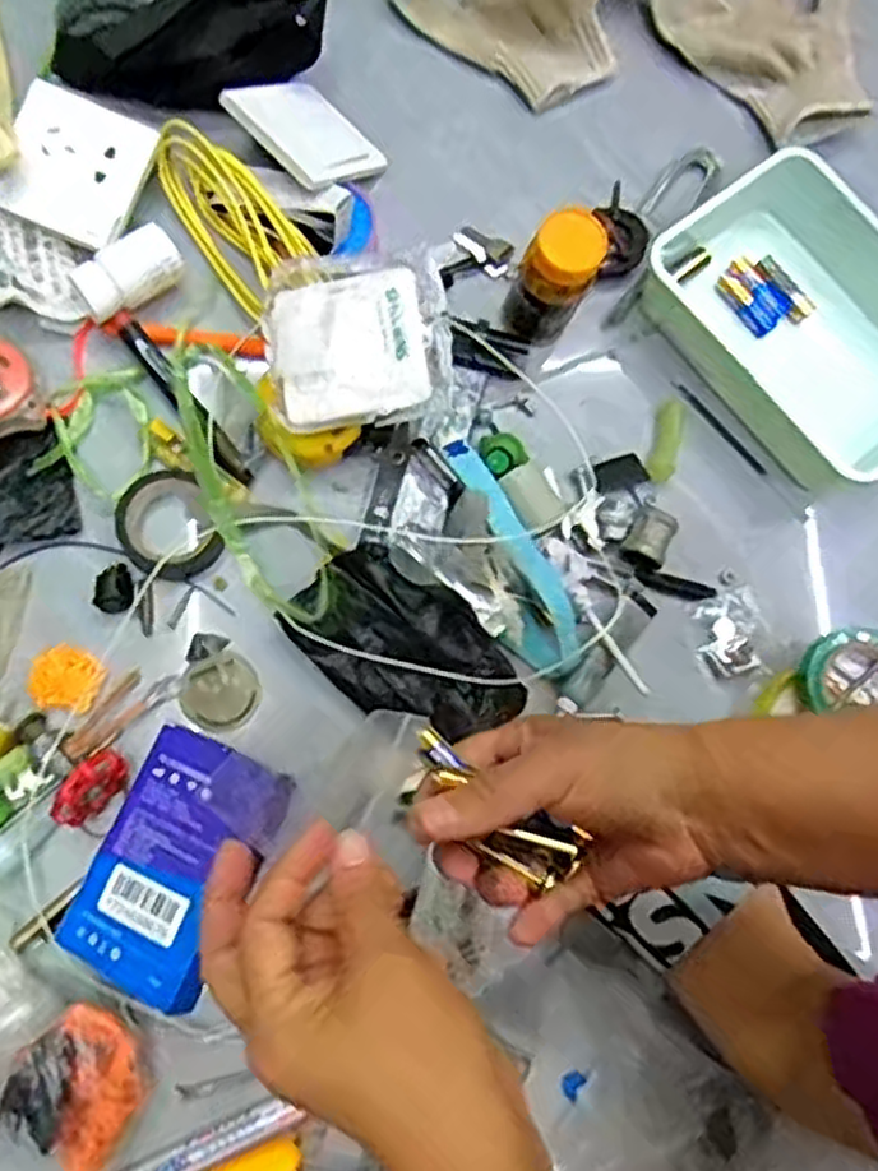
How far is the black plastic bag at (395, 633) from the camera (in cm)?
53.1
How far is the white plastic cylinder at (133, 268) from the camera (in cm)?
57.8
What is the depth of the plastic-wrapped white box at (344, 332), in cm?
53.8
